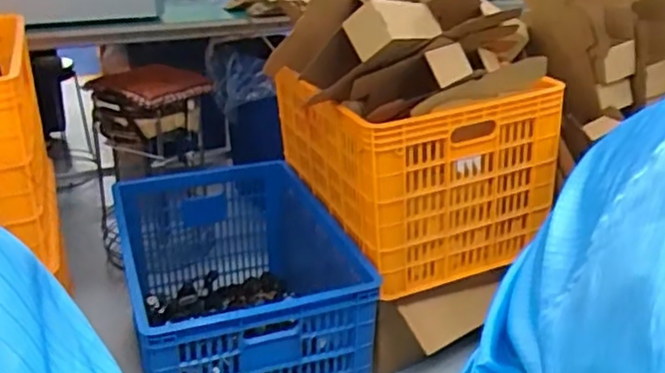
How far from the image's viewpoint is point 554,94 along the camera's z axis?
4.311 feet

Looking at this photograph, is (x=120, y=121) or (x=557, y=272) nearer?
(x=557, y=272)

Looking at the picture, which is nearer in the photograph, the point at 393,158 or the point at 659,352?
the point at 659,352

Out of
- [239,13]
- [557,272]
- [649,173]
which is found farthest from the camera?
[239,13]

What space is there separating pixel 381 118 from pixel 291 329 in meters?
0.444

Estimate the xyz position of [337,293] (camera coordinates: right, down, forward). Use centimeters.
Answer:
(1.0, 20.4, 121.9)

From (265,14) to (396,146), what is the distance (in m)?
0.880

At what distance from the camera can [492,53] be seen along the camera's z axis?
54.76 inches

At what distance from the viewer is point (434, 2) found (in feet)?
4.414

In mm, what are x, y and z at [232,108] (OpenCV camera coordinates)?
(-328, -256, 2098)

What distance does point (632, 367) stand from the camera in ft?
0.872

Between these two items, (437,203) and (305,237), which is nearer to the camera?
(437,203)

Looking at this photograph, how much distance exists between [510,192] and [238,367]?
2.193 ft

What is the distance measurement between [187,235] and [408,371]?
0.732m

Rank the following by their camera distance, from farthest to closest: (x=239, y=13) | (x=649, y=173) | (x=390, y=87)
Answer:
(x=239, y=13) → (x=390, y=87) → (x=649, y=173)

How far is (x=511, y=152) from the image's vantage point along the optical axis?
1329 millimetres

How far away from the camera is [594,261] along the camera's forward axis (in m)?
0.343

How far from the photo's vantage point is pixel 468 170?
51.74 inches

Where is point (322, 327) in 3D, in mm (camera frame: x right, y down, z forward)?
(-21, 277, 1258)

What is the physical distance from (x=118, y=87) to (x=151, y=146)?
18.9 centimetres

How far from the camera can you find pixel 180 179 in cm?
182.5

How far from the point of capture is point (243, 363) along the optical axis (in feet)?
4.045

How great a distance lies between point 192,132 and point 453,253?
2.985ft
